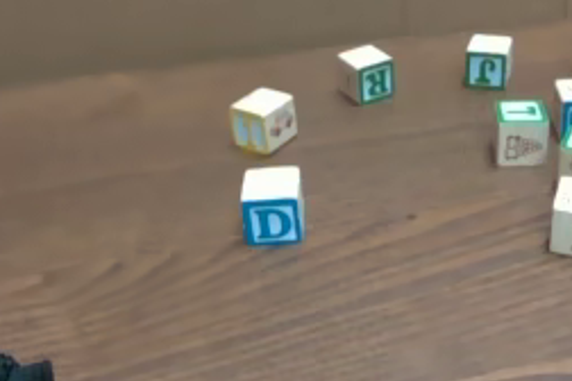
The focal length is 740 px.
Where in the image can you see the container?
I'd need a view that shows the container, and this one doesn't.

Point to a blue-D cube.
[271, 207]

